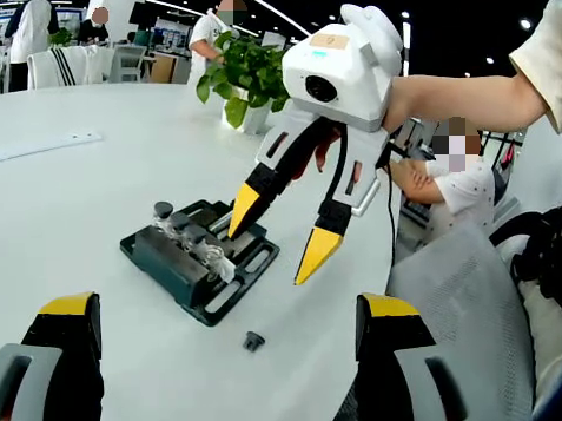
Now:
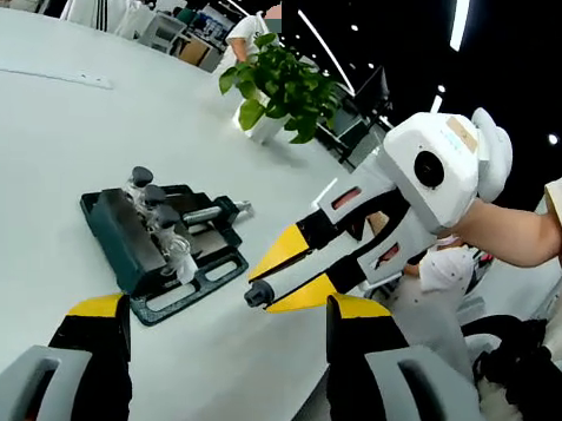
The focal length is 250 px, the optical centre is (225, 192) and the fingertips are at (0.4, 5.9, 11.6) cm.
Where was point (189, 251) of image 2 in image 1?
[223, 255]
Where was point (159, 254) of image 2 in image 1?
[200, 265]
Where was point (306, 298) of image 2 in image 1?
[319, 252]
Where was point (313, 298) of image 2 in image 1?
[323, 249]
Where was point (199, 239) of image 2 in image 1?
[229, 242]
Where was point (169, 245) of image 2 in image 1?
[205, 256]
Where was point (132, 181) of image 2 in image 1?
[157, 215]
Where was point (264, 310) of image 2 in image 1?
[295, 283]
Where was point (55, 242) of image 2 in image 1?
[112, 289]
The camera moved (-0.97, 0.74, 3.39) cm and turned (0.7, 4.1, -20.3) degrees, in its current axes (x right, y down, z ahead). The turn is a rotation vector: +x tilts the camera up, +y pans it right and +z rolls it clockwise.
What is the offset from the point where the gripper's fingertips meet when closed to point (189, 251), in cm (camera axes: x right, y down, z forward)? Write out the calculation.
In image 1: (223, 255)
Lens distortion: small
Without the rotation = (223, 255) rotated by (-0.7, -4.1, 20.3) degrees = (183, 251)
Parallax in x = 183 - 189 = -6 px, too small to triangulate
Depth ≈ 18.1 cm
Right of the camera ≈ -2.7 cm
Down from the camera ≈ 4.4 cm
From the fingertips = (right, down, depth) - fingertips = (-2.7, 4.4, 18.1) - (0.4, 5.9, 11.6) = (-3.1, -1.5, 6.5) cm
If I closed now, would that point be between the fingertips? no
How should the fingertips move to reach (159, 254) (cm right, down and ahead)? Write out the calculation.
In image 1: (200, 265)
Lens distortion: small
Without the rotation = (200, 265) rotated by (-0.7, -4.1, 20.3) degrees = (157, 253)
Parallax in x = 157 - 159 = -2 px, too small to triangulate
Depth ≈ 17.3 cm
Right of the camera ≈ -4.8 cm
Down from the camera ≈ 4.5 cm
From the fingertips = (right, down, depth) - fingertips = (-4.8, 4.5, 17.3) - (0.4, 5.9, 11.6) = (-5.2, -1.4, 5.7) cm
If I closed now, would that point be between the fingertips? no
